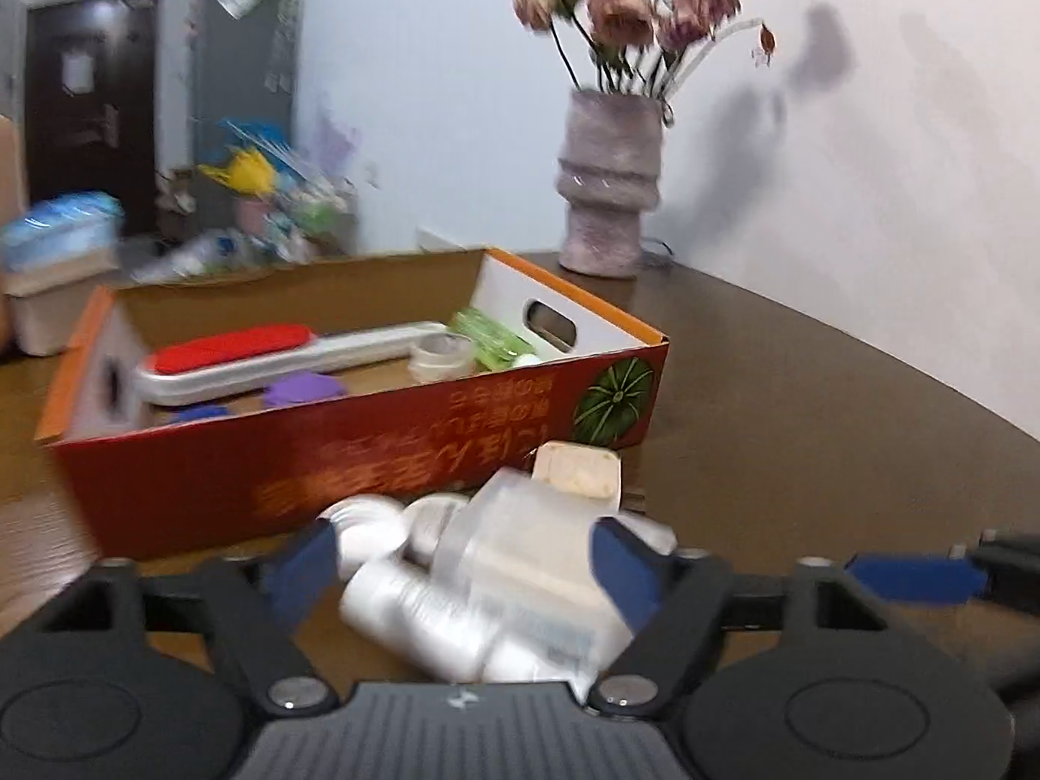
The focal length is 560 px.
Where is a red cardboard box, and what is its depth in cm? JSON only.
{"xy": [348, 460], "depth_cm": 25.0}
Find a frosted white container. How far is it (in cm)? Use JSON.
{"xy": [529, 551], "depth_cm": 20.6}
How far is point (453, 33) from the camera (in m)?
1.304
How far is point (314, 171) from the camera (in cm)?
246.0
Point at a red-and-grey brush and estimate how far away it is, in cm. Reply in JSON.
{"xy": [258, 359], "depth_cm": 36.5}
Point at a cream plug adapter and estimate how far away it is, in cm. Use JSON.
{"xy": [578, 468], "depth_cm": 26.7}
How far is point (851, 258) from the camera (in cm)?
58.9
